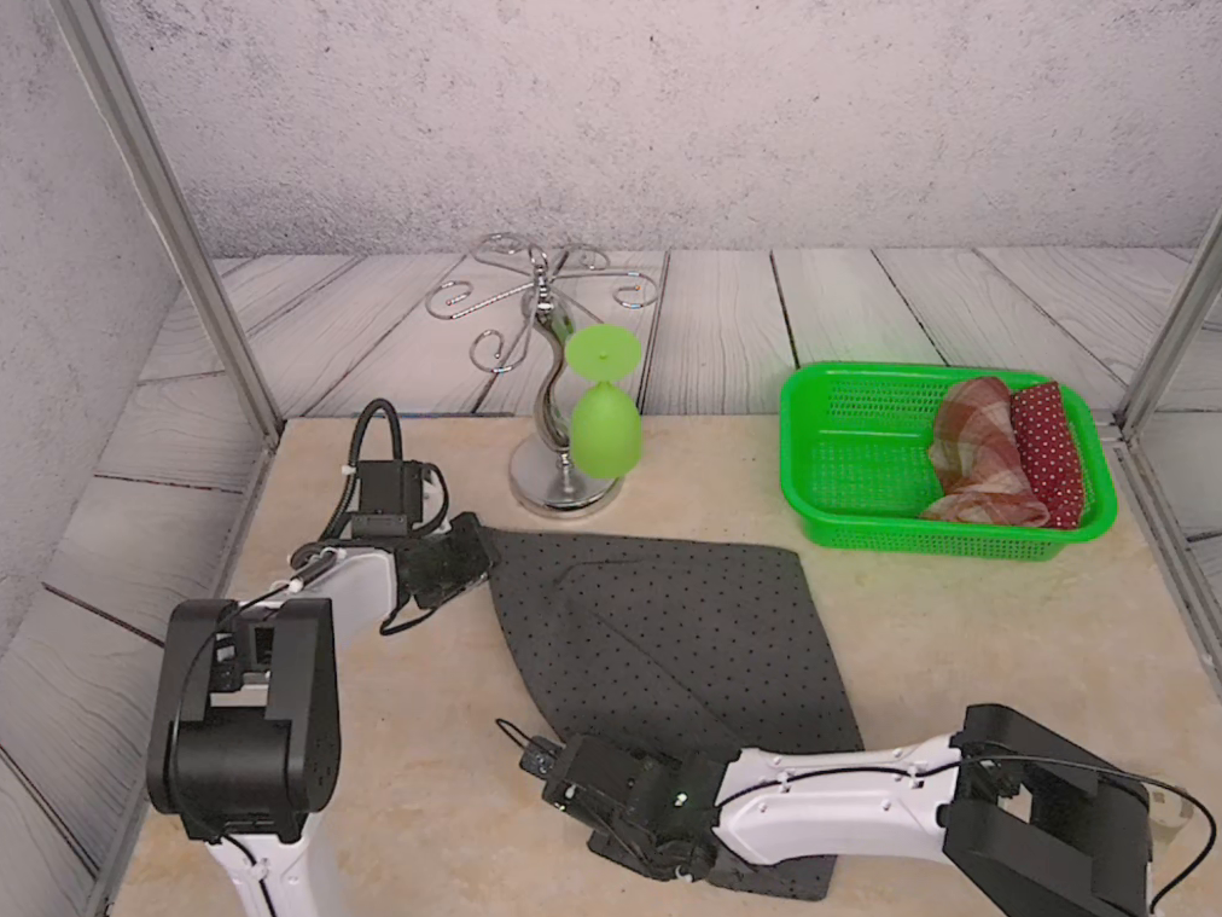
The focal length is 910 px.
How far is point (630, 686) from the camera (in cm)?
94.6
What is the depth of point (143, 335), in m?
0.99
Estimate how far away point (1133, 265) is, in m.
1.09
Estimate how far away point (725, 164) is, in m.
1.00
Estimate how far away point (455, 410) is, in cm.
127.0
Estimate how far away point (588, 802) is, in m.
0.67
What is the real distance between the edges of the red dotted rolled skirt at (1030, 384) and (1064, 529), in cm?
20.7
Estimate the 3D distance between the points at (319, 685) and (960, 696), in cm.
68.6
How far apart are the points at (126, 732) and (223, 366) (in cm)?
46.4
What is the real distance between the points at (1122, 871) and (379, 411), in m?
0.69
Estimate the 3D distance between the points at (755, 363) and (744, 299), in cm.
10.0
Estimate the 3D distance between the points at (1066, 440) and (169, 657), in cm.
95.8
